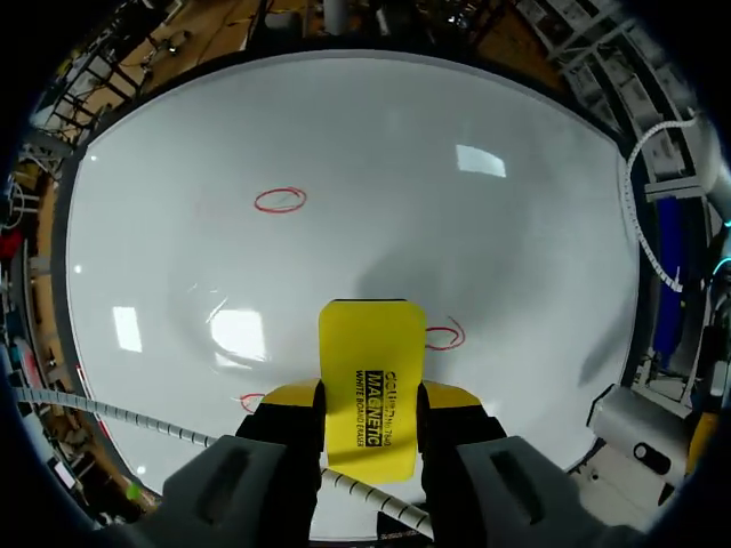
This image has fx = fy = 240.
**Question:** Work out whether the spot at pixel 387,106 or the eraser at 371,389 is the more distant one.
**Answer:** The spot at pixel 387,106.

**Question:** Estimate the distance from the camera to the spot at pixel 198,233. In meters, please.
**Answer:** 0.149 metres.

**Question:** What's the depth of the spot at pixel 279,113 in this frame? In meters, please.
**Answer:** 0.148 metres.

